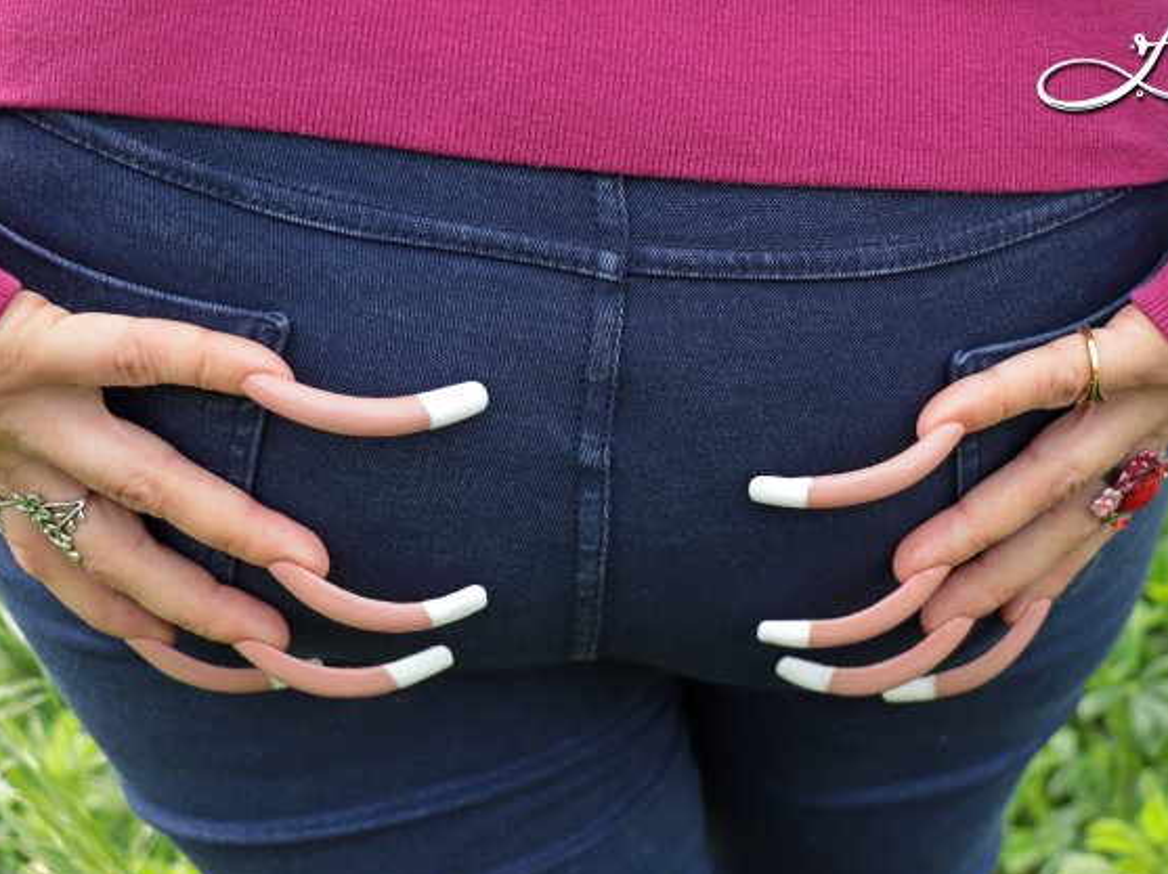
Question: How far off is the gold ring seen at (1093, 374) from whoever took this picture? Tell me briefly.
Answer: 60.4 centimetres from the camera.

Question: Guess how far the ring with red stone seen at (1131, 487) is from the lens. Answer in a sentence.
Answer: It's about 63.1 centimetres away.

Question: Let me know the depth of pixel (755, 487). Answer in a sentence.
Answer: I'd estimate 58.6 centimetres.

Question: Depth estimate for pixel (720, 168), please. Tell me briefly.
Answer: Maybe 56.9 centimetres.

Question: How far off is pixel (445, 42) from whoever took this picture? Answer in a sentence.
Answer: I'd say 56.6 centimetres.

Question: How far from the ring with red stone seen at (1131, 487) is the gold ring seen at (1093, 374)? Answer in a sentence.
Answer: The distance is about 4.0 centimetres.

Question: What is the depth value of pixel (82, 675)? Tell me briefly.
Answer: Close to 64.7 centimetres.

